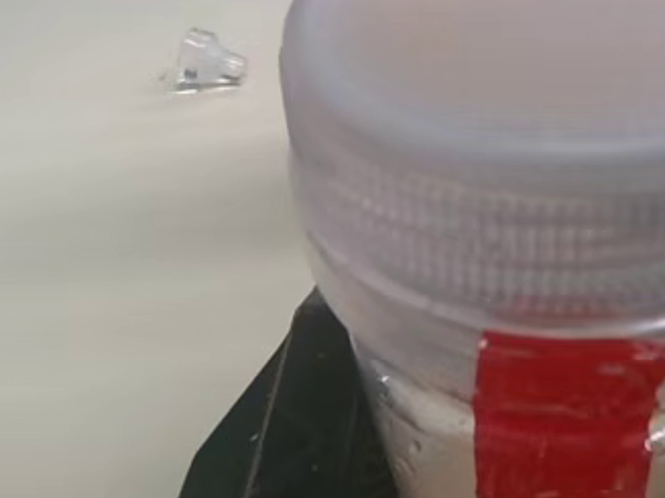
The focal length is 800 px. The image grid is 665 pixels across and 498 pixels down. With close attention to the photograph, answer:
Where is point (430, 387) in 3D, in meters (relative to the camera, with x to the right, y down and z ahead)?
(0.007, 0.010, 0.059)

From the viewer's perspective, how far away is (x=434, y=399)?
6.0 centimetres

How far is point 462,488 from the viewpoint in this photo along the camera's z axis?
0.205 feet

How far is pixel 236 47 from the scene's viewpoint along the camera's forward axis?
44.6 cm

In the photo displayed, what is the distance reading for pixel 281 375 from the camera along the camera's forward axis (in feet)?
0.23

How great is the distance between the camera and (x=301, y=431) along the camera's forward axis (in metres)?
0.06

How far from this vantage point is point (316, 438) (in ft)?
0.21

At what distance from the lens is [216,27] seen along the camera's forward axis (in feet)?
1.52

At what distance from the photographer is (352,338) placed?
6.6 cm

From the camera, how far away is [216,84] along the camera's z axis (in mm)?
419
